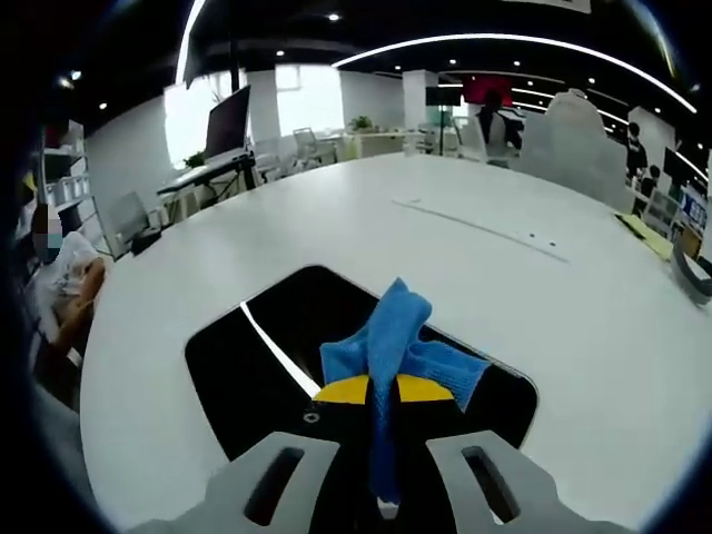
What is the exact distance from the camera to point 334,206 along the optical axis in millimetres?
390

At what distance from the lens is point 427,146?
12.775 feet

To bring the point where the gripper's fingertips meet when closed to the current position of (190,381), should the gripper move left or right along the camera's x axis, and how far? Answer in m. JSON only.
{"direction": "left", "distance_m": 0.146}

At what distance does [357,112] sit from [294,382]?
19.600 feet

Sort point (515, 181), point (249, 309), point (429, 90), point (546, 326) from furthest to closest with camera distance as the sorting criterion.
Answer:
1. point (429, 90)
2. point (515, 181)
3. point (249, 309)
4. point (546, 326)

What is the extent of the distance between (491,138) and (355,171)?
1.643 metres

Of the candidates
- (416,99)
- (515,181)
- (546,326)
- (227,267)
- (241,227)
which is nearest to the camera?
(546,326)

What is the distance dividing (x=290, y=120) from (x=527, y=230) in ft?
16.588

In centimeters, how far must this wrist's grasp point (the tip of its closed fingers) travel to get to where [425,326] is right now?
4.5

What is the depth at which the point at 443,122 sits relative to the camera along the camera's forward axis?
301.1cm

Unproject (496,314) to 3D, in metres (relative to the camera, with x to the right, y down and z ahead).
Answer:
(0.102, 0.033, 0.169)

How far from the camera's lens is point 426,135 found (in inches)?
143.12

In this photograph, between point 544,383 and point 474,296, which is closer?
point 544,383

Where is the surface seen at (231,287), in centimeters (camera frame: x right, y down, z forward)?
(-14.9, 1.5, 21.9)

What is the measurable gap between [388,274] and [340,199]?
0.250 metres

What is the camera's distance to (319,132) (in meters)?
4.365

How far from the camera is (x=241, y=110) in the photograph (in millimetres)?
515

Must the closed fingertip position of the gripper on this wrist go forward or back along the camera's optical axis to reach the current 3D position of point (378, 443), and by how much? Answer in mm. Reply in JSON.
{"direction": "back", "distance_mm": 43}

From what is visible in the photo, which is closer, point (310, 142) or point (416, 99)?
point (310, 142)

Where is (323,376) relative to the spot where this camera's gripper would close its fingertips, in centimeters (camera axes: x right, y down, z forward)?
(-4.1, 0.8, 0.4)

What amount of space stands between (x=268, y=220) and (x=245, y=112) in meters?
0.470

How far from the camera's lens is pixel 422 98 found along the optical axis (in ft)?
14.524

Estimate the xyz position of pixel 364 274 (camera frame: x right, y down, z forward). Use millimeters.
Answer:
(-7, 1, 225)

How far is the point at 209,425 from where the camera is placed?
0.097 m

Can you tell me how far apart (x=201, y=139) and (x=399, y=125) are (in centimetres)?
488.1

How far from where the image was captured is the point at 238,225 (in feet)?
1.214
